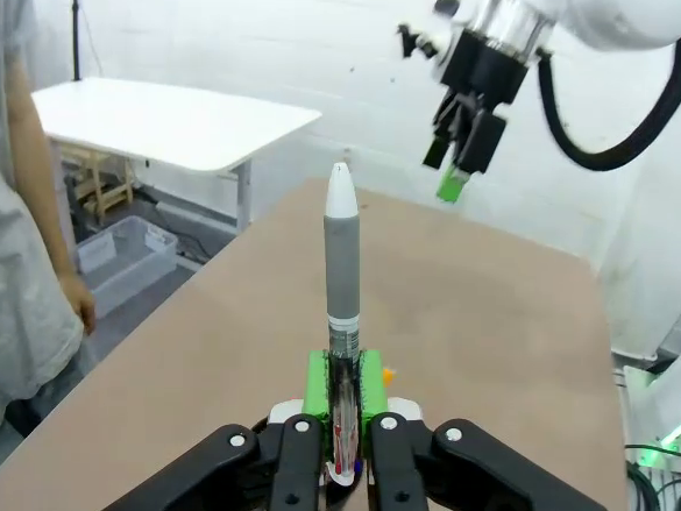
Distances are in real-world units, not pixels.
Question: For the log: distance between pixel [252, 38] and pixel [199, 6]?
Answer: 32.9 cm

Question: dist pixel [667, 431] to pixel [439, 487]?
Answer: 71.7 cm

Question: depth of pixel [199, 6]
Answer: 163.8 cm

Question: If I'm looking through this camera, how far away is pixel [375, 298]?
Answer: 55.3 cm

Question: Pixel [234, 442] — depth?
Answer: 9.3 cm

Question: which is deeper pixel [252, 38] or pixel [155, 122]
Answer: pixel [252, 38]

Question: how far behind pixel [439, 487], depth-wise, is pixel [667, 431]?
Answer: 42.0 cm

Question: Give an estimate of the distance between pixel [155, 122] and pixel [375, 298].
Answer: 84.2 cm

